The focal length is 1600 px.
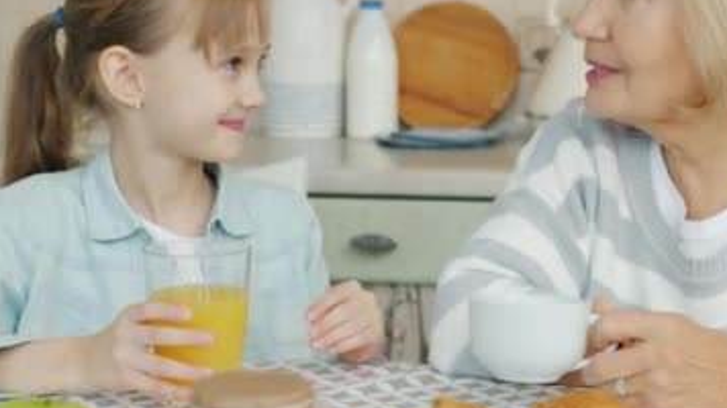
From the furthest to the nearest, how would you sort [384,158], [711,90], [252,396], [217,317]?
[384,158]
[711,90]
[217,317]
[252,396]

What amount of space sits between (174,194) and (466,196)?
74 centimetres

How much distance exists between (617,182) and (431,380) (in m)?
0.34

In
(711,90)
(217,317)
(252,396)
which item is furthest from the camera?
(711,90)

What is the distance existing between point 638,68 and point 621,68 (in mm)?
20

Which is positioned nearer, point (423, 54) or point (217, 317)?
point (217, 317)

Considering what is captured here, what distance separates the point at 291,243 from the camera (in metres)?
1.81

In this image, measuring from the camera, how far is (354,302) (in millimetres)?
1467

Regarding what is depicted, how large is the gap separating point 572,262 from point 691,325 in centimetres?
30

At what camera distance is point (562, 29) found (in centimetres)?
280

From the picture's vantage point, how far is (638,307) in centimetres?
159

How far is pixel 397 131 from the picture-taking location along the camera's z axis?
9.18 feet

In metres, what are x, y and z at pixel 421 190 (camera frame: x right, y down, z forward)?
(0.09, -0.02, 2.43)

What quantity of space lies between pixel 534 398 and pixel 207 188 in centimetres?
57

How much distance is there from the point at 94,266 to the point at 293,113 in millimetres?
1152

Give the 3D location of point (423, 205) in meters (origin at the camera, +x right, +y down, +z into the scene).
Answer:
(0.09, 0.00, 2.44)

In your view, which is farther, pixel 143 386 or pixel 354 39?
pixel 354 39

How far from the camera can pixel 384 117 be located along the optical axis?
283cm

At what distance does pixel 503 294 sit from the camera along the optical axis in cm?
135

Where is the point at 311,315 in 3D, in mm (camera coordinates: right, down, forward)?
(-47, 101, 1458)

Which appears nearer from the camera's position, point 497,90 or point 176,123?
point 176,123

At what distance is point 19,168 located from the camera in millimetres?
1868

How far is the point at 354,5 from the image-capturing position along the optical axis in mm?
2850
